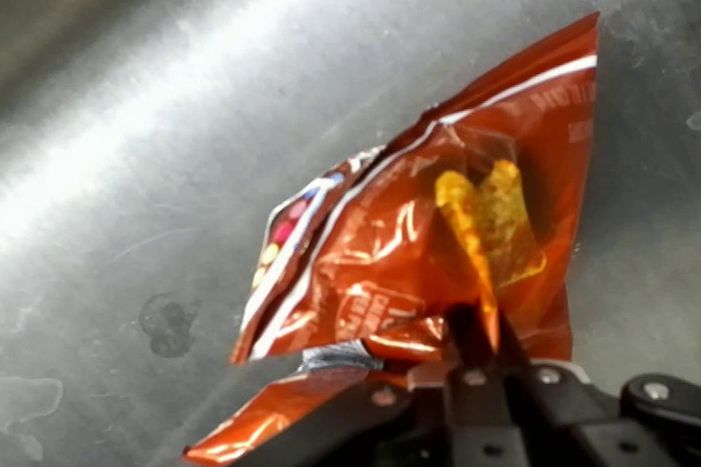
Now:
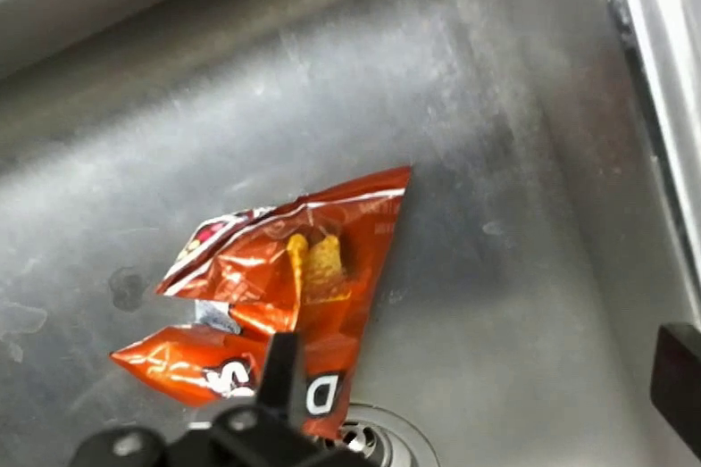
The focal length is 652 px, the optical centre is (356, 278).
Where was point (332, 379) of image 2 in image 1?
hidden
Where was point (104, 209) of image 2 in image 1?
[111, 214]
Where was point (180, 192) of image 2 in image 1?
[217, 165]
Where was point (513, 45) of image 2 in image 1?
out of view
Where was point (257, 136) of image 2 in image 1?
[317, 51]
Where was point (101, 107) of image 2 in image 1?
[73, 55]
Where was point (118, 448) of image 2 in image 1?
on the gripper
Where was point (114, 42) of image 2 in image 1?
out of view
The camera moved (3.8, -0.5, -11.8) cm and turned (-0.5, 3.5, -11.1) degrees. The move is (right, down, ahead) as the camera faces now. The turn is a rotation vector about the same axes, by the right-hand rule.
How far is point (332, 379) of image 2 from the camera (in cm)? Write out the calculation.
Match in image 1: hidden, so can't triangulate
Depth by eye ≈ 32.7 cm
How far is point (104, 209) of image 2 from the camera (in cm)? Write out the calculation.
Match in image 1: (111, 214)
Lens distortion: small
Without the rotation = (111, 214) rotated by (0.5, -3.5, 11.1) degrees = (82, 156)
Shift in y = 156 − 209 = -53 px
Pixels from centre = 156 − 278 = -122 px
Depth = (focal length × move down − pixels from centre × move ahead) / shift = (652 × (-0.5) − (-122) × (-11.8)) / (-53) = (-326 − 1439.6) / (-53) = -1765.6 / (-53) = 33.3 cm
